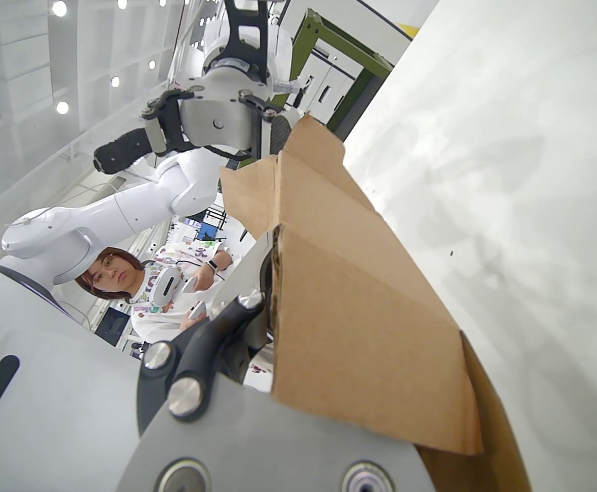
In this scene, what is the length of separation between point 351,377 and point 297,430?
0.73 inches

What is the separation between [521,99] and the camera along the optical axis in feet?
0.66

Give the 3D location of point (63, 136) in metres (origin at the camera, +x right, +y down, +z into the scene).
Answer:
(-4.176, -1.922, 3.729)

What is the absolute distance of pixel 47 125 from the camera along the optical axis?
11.142ft

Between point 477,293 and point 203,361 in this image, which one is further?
point 477,293

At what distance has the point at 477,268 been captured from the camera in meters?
0.21

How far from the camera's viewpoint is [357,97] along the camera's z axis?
93.0cm

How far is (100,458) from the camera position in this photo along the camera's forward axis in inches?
12.62

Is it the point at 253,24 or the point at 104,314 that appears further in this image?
the point at 104,314

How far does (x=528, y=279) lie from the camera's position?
0.17m

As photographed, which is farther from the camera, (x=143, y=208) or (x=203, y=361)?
(x=143, y=208)

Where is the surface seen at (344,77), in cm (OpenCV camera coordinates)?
(25.8, -94.7, 126.6)

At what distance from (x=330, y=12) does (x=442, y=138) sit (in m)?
1.21

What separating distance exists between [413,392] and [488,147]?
0.839 feet

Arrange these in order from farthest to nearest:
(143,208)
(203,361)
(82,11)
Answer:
(82,11), (143,208), (203,361)

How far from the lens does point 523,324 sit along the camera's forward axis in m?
0.17

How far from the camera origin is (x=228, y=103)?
0.16 m

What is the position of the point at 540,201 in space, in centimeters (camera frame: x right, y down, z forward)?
(18.4, -3.3, 17.5)

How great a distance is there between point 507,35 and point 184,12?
280.81 inches

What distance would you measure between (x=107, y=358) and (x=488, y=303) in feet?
1.71

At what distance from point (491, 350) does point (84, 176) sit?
6.17 m

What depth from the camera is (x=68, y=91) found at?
3450 mm

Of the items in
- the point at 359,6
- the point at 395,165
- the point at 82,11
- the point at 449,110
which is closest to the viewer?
the point at 449,110
